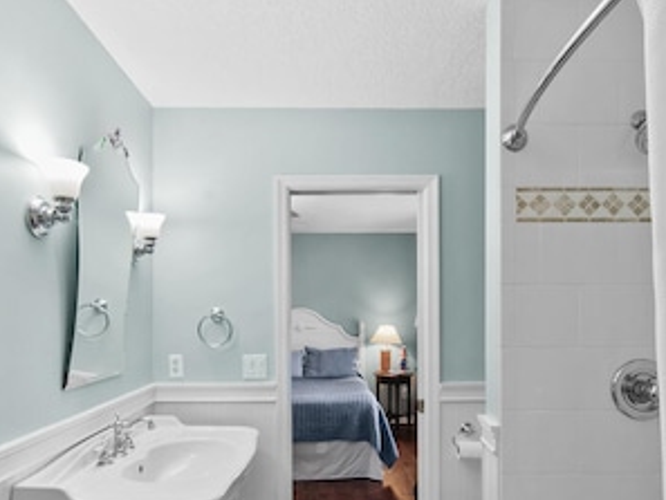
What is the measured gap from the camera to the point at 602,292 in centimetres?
157

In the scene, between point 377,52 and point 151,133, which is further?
point 151,133

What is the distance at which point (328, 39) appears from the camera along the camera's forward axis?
2101mm

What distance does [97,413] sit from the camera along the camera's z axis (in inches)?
73.4

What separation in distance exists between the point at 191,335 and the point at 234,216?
618 millimetres

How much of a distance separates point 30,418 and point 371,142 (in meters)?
1.89

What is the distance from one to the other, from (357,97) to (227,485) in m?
1.84

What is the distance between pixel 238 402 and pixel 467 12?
1.89 meters

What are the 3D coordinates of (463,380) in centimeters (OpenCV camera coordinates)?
(64, 66, 246)

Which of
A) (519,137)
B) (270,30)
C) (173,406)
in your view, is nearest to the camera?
(519,137)

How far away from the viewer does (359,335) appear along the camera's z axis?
6344mm

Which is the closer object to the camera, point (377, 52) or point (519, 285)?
point (519, 285)

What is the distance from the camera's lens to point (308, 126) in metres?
2.65

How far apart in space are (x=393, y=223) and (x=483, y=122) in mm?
3393

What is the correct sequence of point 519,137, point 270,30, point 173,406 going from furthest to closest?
point 173,406 > point 270,30 > point 519,137

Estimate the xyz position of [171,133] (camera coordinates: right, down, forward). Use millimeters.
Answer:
(-790, -536, 2645)

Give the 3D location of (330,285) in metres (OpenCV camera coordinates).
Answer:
(-0.03, 0.51, 6.43)

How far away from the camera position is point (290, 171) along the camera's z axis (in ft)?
8.60

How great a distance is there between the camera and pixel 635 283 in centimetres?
156

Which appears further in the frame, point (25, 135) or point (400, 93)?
point (400, 93)

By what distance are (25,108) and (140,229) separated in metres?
0.80

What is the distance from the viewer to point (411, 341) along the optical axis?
6.37 meters

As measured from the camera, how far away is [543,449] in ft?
4.90
